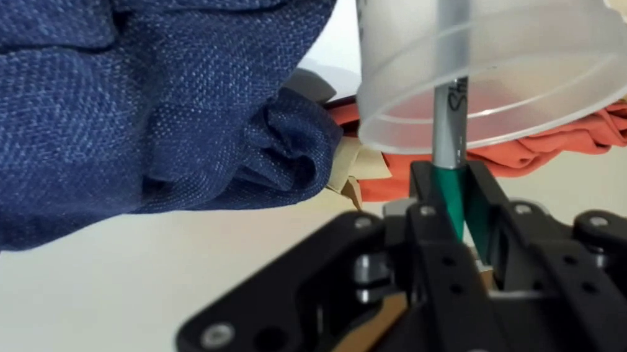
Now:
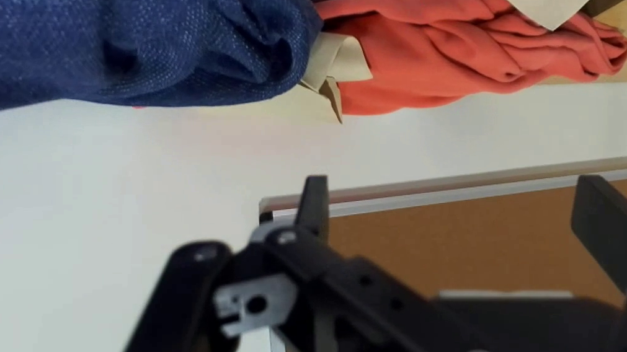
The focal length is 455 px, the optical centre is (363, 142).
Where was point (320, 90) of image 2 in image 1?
[342, 191]
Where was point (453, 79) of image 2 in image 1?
hidden
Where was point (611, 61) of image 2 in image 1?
[621, 132]
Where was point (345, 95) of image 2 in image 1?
[364, 188]
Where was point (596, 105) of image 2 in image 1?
[611, 164]
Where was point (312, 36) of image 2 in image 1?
[334, 148]
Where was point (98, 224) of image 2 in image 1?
[124, 319]
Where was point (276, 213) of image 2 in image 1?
hidden
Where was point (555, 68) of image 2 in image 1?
[569, 146]
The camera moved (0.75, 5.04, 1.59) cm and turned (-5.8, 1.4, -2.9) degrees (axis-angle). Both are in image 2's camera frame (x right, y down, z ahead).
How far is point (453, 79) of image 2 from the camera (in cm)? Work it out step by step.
Same point in image 1: hidden, so can't triangulate
Depth by eye ≈ 46.8 cm
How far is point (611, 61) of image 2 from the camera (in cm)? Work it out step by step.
Same point in image 1: (621, 132)
Lens distortion: small
Without the rotation = (621, 132) rotated by (5.8, -1.4, 2.9) degrees = (609, 99)
Shift in y = 99 − 61 = 38 px
Pixels from centre = 99 − 142 = -43 px
Depth = (focal length × move down − pixels from centre × move ahead) / shift = (455 × 5.04 − (-43) × 1.59) / 38 = (2293.2 − (-68.37)) / 38 = 2361.57 / 38 = 62.1 cm
